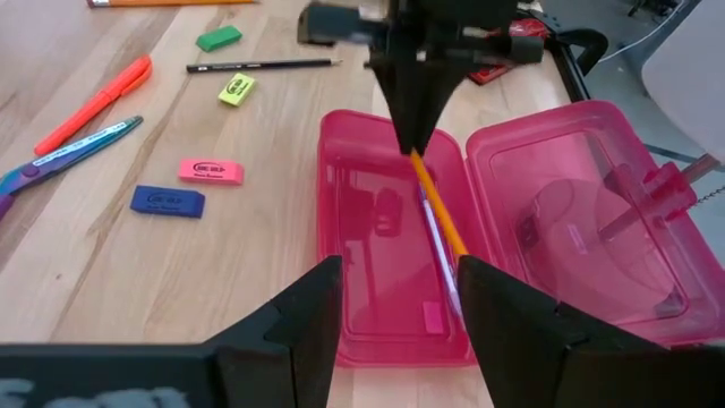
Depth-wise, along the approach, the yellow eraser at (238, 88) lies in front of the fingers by 29 centimetres.
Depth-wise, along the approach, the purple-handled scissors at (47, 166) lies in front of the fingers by 17 centimetres.
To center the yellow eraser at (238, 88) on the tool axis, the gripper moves 14 centimetres left and 4 centimetres up.
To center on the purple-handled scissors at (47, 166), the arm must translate left.
